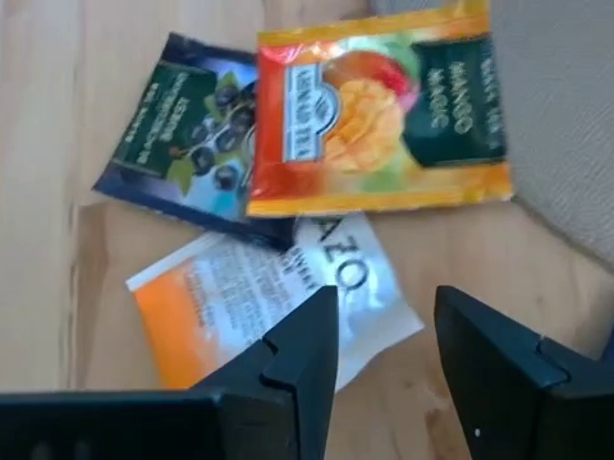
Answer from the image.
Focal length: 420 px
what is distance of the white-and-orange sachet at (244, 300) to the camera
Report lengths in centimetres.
Maybe 13 centimetres.
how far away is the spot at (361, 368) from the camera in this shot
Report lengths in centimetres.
Close to 12 centimetres.
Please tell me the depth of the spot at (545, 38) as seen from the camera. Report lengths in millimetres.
Roughly 117 millimetres from the viewpoint.
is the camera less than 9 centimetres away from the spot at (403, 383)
no
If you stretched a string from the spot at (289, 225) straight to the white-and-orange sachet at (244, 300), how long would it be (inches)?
I get 1 inch.
